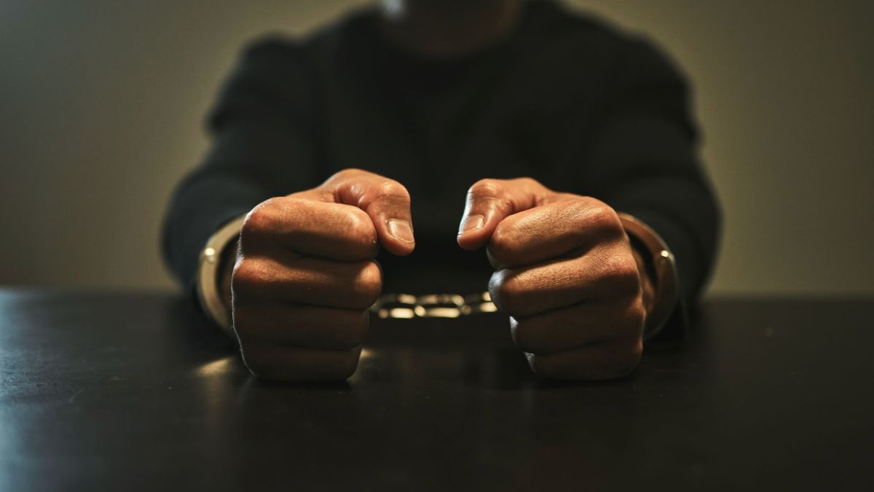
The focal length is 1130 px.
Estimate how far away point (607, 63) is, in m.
0.774
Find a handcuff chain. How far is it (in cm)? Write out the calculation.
Location: (432, 305)
Edges: (371, 306), (494, 304)
Size in pixels = √((494 − 371)² + (306 − 304)²) = 123 px
Real size ≈ 6.2 cm
Distance from the camera = focal length × real size ÷ size in pixels = 1130 × 6.2 ÷ 123 = 57.0 cm
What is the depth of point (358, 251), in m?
0.401
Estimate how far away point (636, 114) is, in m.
0.742
